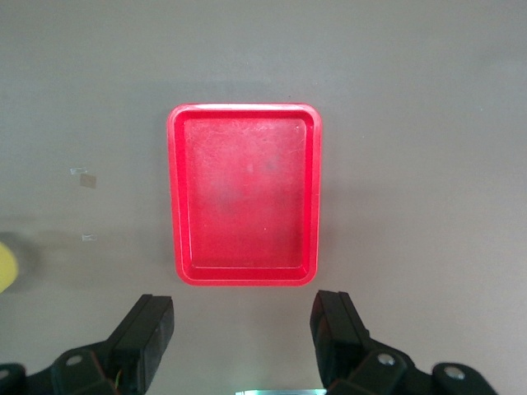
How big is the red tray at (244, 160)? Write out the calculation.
Physical span ~ 33.1 cm
Edge pixels: (244, 104), (244, 285)
Apparent span = 285 - 104 = 181 px
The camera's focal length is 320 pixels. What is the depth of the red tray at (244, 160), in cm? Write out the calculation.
Distance from the camera = focal length * physical span / apparent span = 320 * 33.1 / 181 = 58.5 cm
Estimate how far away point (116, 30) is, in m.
0.539
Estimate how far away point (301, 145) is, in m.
0.575
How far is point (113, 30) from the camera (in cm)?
53.9
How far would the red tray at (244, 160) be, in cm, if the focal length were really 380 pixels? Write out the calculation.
Distance from the camera = focal length * physical span / apparent span = 380 * 33.1 / 181 = 69.5 cm
